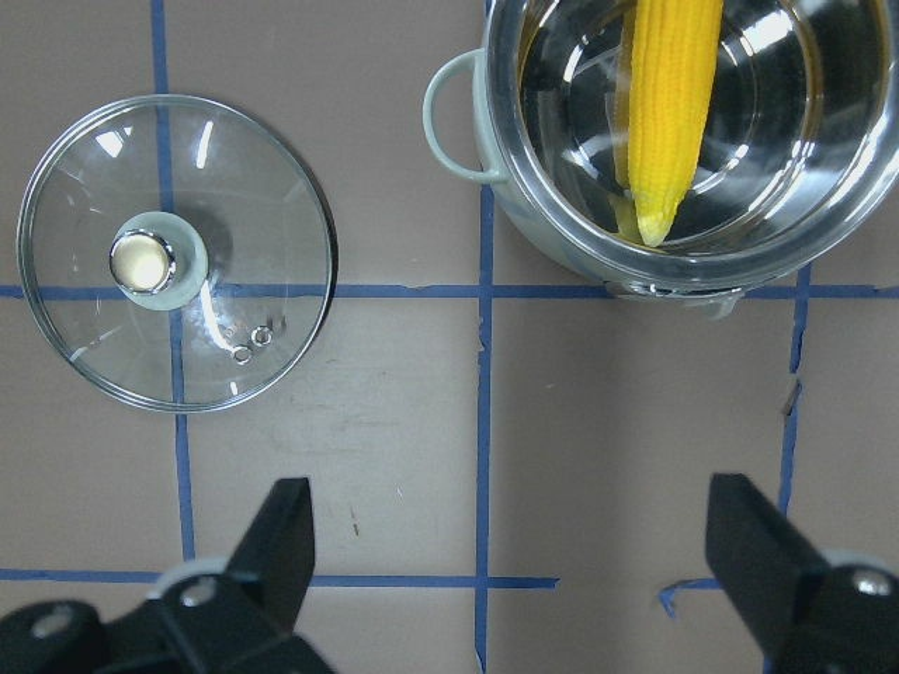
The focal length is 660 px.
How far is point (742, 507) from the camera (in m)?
0.127
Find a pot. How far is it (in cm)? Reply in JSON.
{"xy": [801, 143], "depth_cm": 40.6}
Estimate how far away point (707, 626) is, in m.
0.516
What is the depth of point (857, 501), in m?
0.508
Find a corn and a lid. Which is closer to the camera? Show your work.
Corn: at (676, 31), depth ~ 38.1 cm
Lid: at (179, 245), depth ~ 44.4 cm
Comparison: 38.1 < 44.4
Answer: corn
